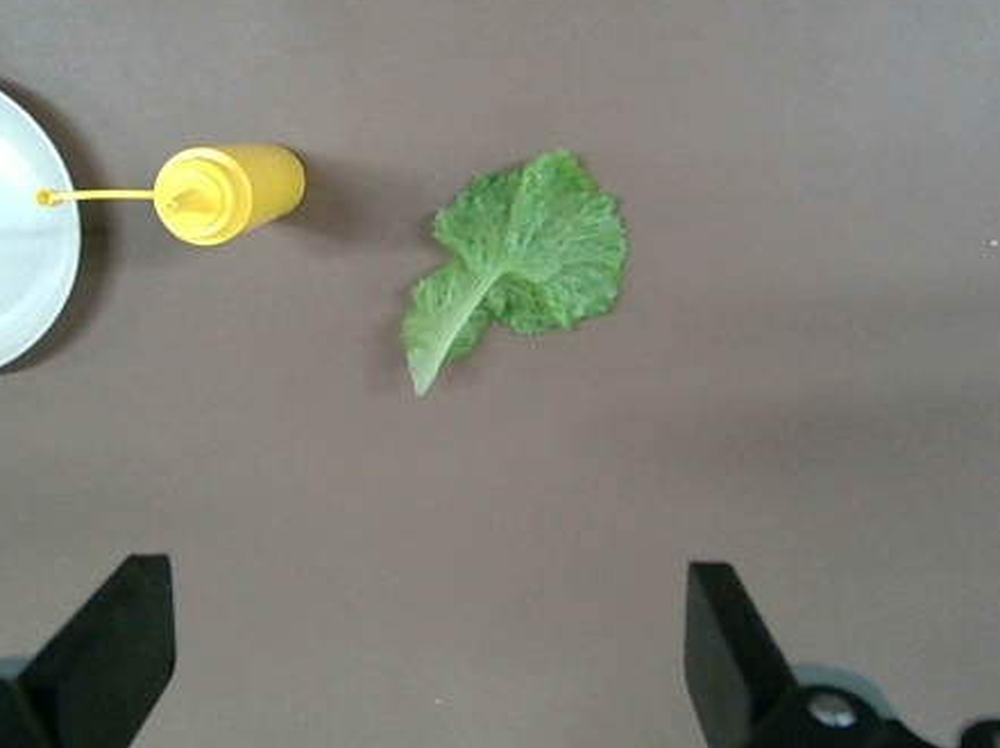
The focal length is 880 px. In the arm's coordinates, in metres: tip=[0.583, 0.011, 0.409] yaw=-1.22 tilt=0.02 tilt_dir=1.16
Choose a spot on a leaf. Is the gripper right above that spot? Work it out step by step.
Leaf: pixel (531, 234)
Spot straight below the gripper: (479, 293)
Error right in the image ≈ 0.033 m
Error up in the image ≈ 0.036 m
Image right, in the arm's axes = (cos(yaw), sin(yaw)) = (cos(-1.22), sin(-1.22)) = (0.344, -0.939)
Image up, in the arm's axes = (-sin(yaw), cos(yaw)) = (0.939, 0.344)
Move = error right · image right + error up · image up = 0.033 · (0.344, -0.939) + 0.036 · (0.939, 0.344) = (0.045, -0.019) m
Target = tip + move = (0.583, 0.011) + (0.045, -0.019) = (0.628, -0.008) m
Length of the move = √(0.045² + (-0.019)²) = 0.049 m
Lined up (within 0.02 m)? 0.049 ≥ 0.02, so no
